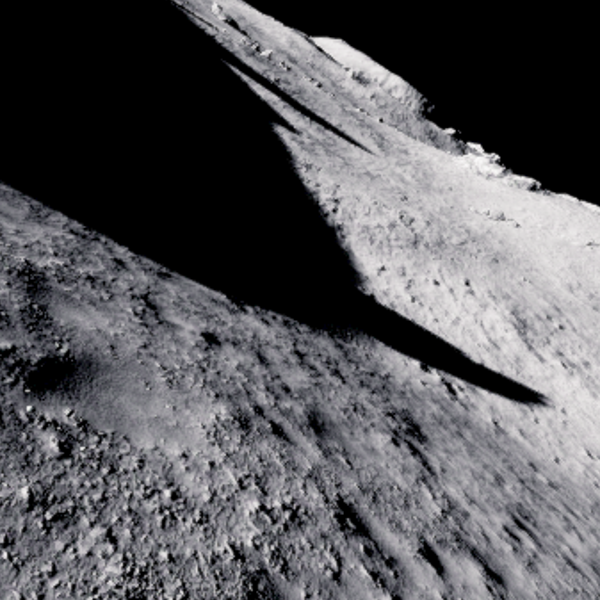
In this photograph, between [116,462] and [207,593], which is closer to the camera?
[207,593]

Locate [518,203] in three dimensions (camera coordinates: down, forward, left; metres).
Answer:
(-11.26, 71.20, -25.75)

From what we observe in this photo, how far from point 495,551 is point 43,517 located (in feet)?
20.3

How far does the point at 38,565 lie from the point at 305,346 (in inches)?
392

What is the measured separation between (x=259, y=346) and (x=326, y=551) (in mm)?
5606

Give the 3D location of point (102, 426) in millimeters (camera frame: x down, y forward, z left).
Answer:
(962, 4154, 1505)

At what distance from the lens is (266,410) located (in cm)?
689

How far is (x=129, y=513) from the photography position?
135 inches

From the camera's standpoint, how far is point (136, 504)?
3555 millimetres

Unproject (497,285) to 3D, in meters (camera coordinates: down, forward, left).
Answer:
(-0.80, 37.78, -12.45)

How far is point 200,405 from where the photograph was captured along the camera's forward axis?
570 cm

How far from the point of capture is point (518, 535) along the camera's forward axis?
28.5 feet

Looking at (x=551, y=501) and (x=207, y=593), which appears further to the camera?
(x=551, y=501)

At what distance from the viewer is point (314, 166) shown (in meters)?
42.1

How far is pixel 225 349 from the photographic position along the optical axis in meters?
8.28

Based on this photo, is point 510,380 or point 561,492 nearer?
point 561,492

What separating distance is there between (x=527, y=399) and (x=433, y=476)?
1562 cm

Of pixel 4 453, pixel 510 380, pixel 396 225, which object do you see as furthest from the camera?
pixel 396 225

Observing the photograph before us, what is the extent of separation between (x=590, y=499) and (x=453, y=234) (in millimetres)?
33208

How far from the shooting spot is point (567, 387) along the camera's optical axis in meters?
27.0

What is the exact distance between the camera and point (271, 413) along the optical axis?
22.6 feet

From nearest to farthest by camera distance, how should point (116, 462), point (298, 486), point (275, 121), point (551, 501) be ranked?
1. point (116, 462)
2. point (298, 486)
3. point (551, 501)
4. point (275, 121)

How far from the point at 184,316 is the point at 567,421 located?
19.0 meters
